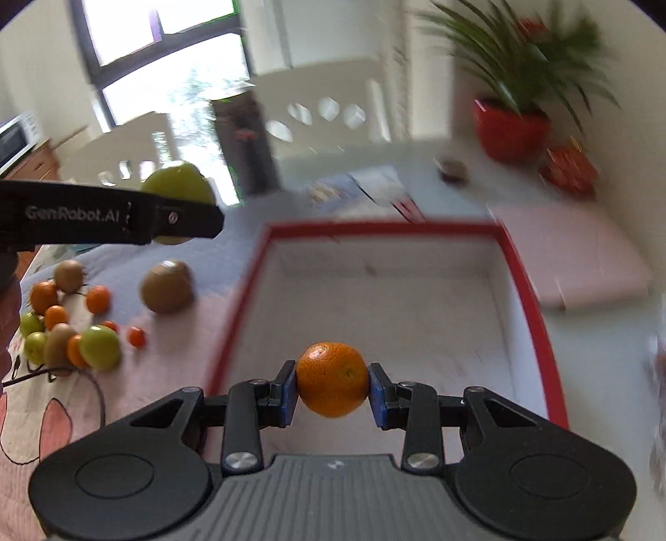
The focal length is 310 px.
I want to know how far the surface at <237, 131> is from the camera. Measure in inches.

Around 14 inches.

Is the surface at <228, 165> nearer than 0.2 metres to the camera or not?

No.

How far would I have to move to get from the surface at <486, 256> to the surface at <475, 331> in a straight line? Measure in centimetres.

Around 7 centimetres.

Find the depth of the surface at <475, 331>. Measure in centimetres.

Around 25 centimetres.

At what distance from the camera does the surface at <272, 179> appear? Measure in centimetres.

Around 44 centimetres.

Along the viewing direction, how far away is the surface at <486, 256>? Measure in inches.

Around 11 inches.

